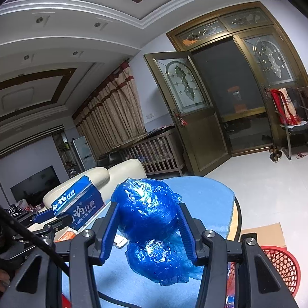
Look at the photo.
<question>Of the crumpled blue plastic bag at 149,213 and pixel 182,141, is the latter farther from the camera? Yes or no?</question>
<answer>Yes</answer>
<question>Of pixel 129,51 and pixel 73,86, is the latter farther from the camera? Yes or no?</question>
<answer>Yes</answer>
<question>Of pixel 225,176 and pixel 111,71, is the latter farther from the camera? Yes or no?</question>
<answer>Yes</answer>
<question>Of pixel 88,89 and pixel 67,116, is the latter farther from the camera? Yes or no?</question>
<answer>Yes</answer>
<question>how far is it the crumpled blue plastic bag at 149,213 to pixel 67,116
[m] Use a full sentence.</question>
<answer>Pixel 67,116 lies at a distance from the crumpled blue plastic bag at 149,213 of about 5.37 m.</answer>
